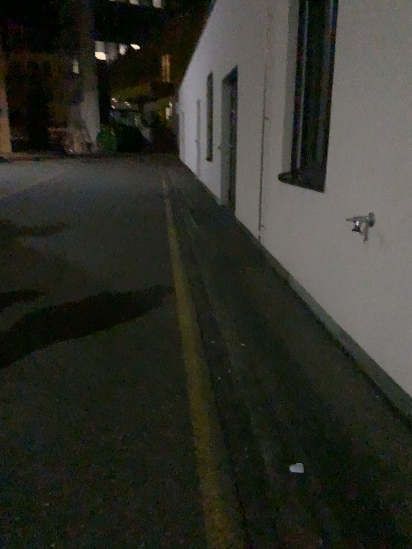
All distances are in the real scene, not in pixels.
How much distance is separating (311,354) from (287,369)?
25cm

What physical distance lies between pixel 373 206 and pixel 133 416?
167 cm

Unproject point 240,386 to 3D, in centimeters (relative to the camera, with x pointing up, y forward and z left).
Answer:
(-66, 254, -20)

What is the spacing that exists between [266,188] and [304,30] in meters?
1.53

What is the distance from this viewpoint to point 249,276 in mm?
4273

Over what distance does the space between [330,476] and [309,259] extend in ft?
6.53

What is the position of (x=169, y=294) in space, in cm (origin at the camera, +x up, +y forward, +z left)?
(-22, 400, 31)

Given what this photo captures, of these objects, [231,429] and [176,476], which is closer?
[176,476]

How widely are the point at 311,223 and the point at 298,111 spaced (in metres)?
1.26

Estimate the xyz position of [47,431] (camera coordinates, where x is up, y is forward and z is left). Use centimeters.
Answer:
(-76, 213, 74)

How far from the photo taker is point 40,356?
9.39 feet

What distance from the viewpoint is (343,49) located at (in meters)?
2.78

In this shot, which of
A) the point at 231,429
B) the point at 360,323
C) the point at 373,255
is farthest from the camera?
the point at 360,323

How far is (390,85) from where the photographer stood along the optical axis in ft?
7.34

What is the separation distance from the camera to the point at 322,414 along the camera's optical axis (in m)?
2.23

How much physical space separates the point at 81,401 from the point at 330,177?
211 cm

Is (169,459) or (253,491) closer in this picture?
(253,491)

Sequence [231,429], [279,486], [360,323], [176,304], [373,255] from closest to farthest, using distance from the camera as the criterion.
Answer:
[279,486]
[231,429]
[373,255]
[360,323]
[176,304]

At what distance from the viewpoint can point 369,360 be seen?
2.56 m

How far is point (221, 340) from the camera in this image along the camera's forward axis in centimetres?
310

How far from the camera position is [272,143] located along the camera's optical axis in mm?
4516

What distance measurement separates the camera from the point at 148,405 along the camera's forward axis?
7.76 ft
